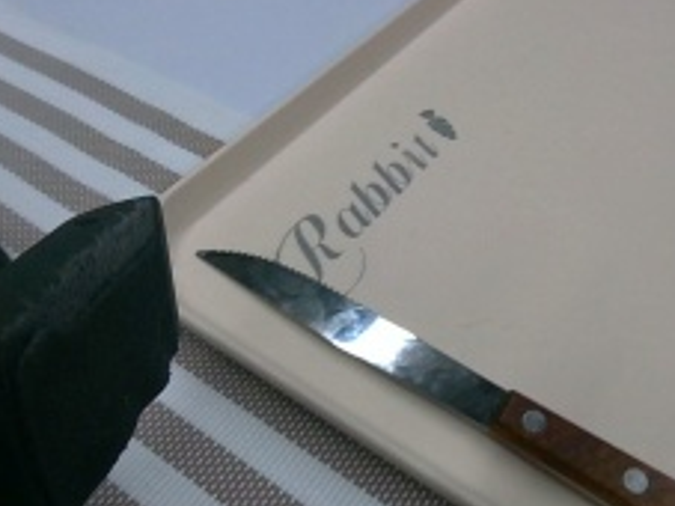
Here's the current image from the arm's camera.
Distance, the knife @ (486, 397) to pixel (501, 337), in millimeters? Roughly 22 millimeters.
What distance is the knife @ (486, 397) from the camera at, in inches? Roughly 6.9 inches.
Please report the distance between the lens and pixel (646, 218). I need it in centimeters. Roughly 21.6 centimeters.
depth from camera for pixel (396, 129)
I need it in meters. Roughly 0.253 meters.
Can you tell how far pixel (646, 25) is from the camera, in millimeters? Roughly 294 millimeters.
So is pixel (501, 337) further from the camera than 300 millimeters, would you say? No.
